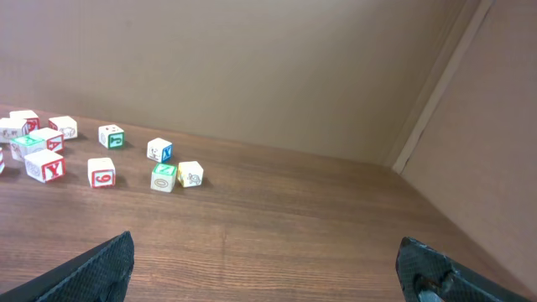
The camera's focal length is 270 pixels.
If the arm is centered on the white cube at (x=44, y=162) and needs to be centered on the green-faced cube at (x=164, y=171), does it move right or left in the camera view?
Right
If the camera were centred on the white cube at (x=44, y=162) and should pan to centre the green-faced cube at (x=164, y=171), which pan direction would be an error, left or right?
Left
